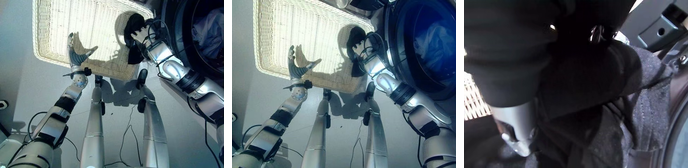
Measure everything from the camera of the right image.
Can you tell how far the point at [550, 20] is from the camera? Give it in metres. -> 0.060
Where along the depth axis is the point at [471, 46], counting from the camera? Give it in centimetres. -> 4.9
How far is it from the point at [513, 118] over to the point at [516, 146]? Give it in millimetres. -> 27
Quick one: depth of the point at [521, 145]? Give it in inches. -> 3.4
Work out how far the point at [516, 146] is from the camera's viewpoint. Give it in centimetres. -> 8.5
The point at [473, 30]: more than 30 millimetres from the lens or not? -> Yes.
